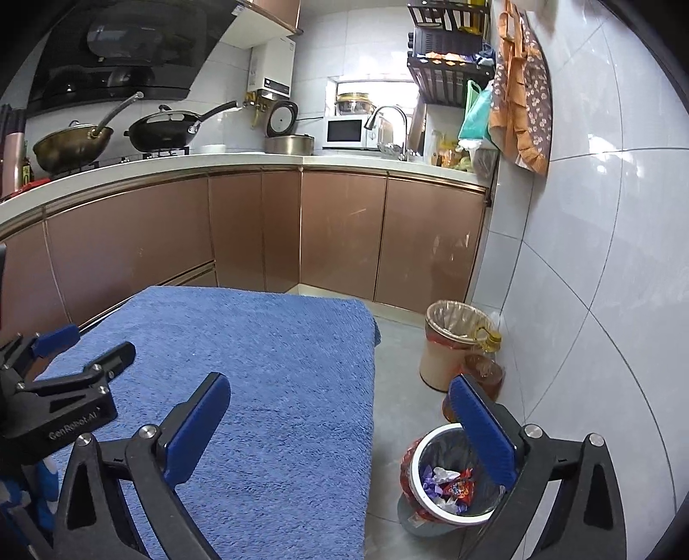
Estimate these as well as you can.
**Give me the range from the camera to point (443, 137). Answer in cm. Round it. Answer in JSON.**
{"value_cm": 130}

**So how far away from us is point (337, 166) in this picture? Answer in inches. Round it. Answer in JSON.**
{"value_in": 45}

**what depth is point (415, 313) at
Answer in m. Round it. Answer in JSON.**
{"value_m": 1.32}

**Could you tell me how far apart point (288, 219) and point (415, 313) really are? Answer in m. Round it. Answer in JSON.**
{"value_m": 0.80}

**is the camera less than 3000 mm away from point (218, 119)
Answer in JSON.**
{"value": true}

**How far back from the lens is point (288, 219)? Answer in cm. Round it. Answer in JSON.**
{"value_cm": 126}

